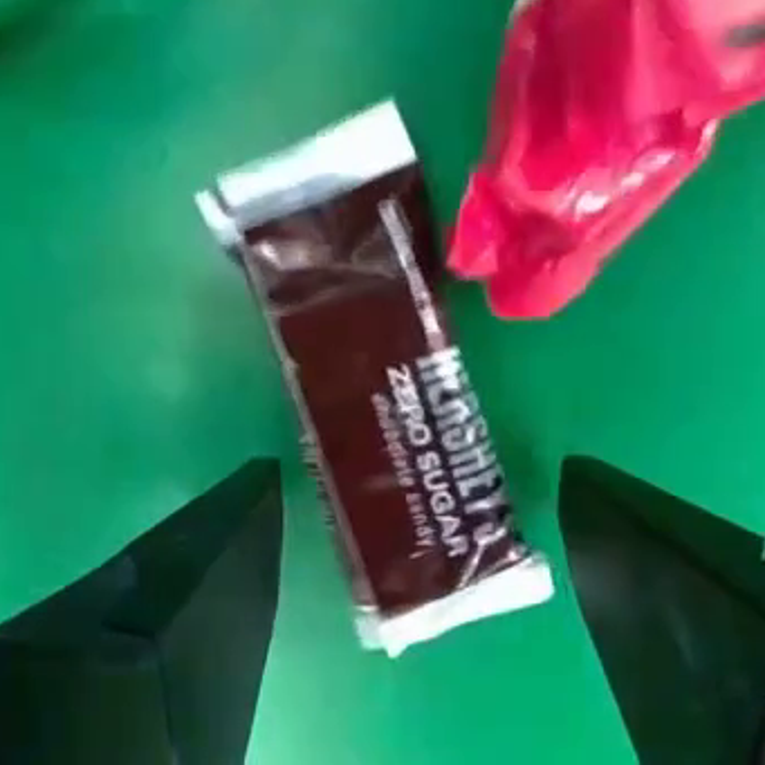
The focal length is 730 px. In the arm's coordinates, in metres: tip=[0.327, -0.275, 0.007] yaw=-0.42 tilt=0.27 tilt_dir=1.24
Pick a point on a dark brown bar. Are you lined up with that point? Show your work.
Dark brown bar: at (386, 440)
Where the gripper would land: (433, 487)
Error right in the picture ~ -0.007 m
Error up in the picture ~ 0.007 m
Picture right, in the arm's axes = (cos(yaw), sin(yaw)) = (cos(-0.42), sin(-0.42)) = (0.913, -0.408)
Picture up, in the arm's axes = (-sin(yaw), cos(yaw)) = (0.408, 0.913)
Move = error right * picture right + error up * picture up = -0.007 * (0.913, -0.408) + 0.007 * (0.408, 0.913) = (-0.004, 0.009) m
Target = tip + move = (0.327, -0.275) + (-0.004, 0.009) = (0.323, -0.266) m
Distance to move = sqrt((-0.004)**2 + 0.009**2) = 0.010 m
Lined up (within 0.02 m)? 0.010 < 0.02, so yes
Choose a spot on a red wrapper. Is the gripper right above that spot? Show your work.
Red wrapper: at (656, 115)
Where the gripper would land: (433, 487)
Error right in the picture ~ 0.022 m
Error up in the picture ~ 0.048 m
Picture right, in the arm's axes = (cos(yaw), sin(yaw)) = (cos(-0.42), sin(-0.42)) = (0.913, -0.408)
Picture up, in the arm's axes = (-sin(yaw), cos(yaw)) = (0.408, 0.913)
Move = error right * picture right + error up * picture up = 0.022 * (0.913, -0.408) + 0.048 * (0.408, 0.913) = (0.040, 0.035) m
Target = tip + move = (0.327, -0.275) + (0.040, 0.035) = (0.367, -0.240) m
Distance to move = sqrt(0.040**2 + 0.035**2) = 0.053 m
Lined up (within 0.02 m)? 0.053 >= 0.02, so no
